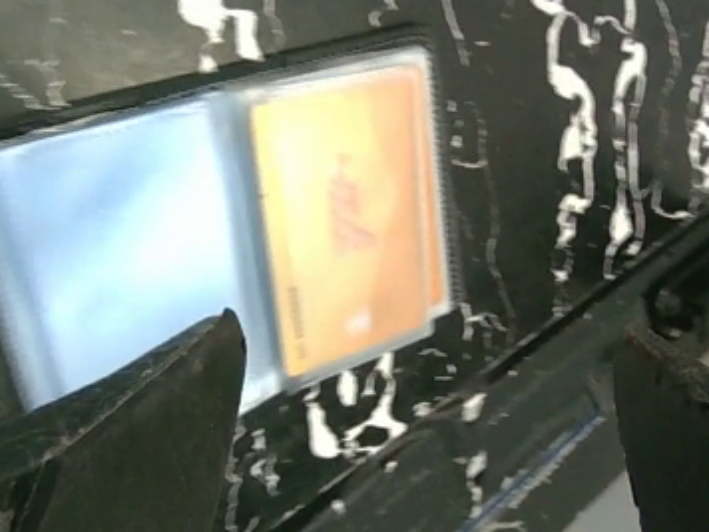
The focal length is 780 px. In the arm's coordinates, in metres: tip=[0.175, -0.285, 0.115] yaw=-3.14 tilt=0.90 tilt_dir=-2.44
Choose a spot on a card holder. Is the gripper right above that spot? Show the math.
Card holder: at (190, 232)
Where the gripper would land: (197, 228)
Offset right in the picture ≈ -0.002 m
Offset up in the picture ≈ -0.001 m
Picture right, in the arm's axes = (cos(yaw), sin(yaw)) = (cos(-3.14), sin(-3.14)) = (-1.000, -0.002)
Picture up, in the arm's axes = (-sin(yaw), cos(yaw)) = (0.002, -1.000)
Move = offset right × picture right + offset up × picture up = -0.002 × (-1.000, -0.002) + (-0.001) × (0.002, -1.000) = (0.002, 0.001) m
Goal = tip + move = (0.175, -0.285) + (0.002, 0.001) = (0.177, -0.284) m
Distance to move = √(0.002² + 0.001²) = 0.002 m
Lined up (within 0.02 m)? 0.002 < 0.02, so yes
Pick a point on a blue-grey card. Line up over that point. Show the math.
Blue-grey card: at (100, 244)
Where the gripper would land: (197, 228)
Offset right in the picture ≈ -0.026 m
Offset up in the picture ≈ 0.002 m
Picture right, in the arm's axes = (cos(yaw), sin(yaw)) = (cos(-3.14), sin(-3.14)) = (-1.000, -0.002)
Picture up, in the arm's axes = (-sin(yaw), cos(yaw)) = (0.002, -1.000)
Move = offset right × picture right + offset up × picture up = -0.026 × (-1.000, -0.002) + 0.002 × (0.002, -1.000) = (0.026, -0.002) m
Goal = tip + move = (0.175, -0.285) + (0.026, -0.002) = (0.201, -0.287) m
Distance to move = √(0.026² + (-0.002)²) = 0.026 m
Lined up before the move (within 0.02 m)? 0.026 ≥ 0.02, so no
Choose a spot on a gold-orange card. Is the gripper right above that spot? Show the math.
Gold-orange card: at (343, 218)
Where the gripper would land: (197, 228)
Offset right in the picture ≈ 0.046 m
Offset up in the picture ≈ -0.006 m
Picture right, in the arm's axes = (cos(yaw), sin(yaw)) = (cos(-3.14), sin(-3.14)) = (-1.000, -0.002)
Picture up, in the arm's axes = (-sin(yaw), cos(yaw)) = (0.002, -1.000)
Move = offset right × picture right + offset up × picture up = 0.046 × (-1.000, -0.002) + (-0.006) × (0.002, -1.000) = (-0.046, 0.006) m
Goal = tip + move = (0.175, -0.285) + (-0.046, 0.006) = (0.129, -0.279) m
Distance to move = √((-0.046)² + 0.006²) = 0.046 m
Lined up (within 0.02 m)? 0.046 ≥ 0.02, so no
